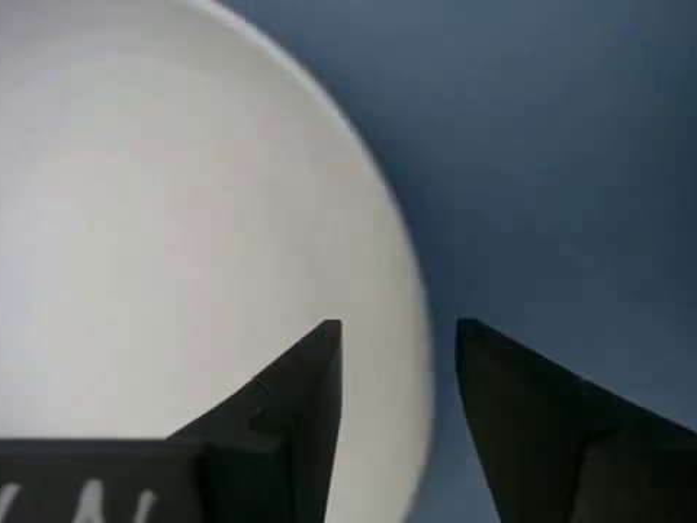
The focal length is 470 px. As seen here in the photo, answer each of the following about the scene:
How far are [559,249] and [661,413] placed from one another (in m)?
0.049

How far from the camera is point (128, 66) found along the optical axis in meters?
0.140

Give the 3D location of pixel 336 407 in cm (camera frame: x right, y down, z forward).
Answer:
(-0.3, 3.0, 9.5)

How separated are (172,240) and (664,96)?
13.9 centimetres

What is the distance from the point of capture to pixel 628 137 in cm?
10.9

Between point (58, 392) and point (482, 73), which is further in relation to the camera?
point (58, 392)

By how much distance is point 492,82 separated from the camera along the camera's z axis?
0.116 m

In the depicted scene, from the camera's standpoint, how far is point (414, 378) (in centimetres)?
13.2

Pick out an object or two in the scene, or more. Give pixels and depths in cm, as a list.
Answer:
- white plate (134, 218): 15.2 cm

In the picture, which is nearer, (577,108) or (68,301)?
(577,108)

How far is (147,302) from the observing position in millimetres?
157

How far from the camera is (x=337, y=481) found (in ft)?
0.480

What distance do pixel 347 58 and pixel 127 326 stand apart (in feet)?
0.370

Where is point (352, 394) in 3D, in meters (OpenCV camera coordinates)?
(0.001, 0.040, 0.140)

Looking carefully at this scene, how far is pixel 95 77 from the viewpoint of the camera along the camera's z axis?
0.144 metres

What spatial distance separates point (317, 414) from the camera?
0.249ft

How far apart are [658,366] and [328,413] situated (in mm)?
86

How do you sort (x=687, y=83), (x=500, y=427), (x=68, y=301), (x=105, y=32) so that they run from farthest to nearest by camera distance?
(x=68, y=301) > (x=105, y=32) > (x=687, y=83) > (x=500, y=427)
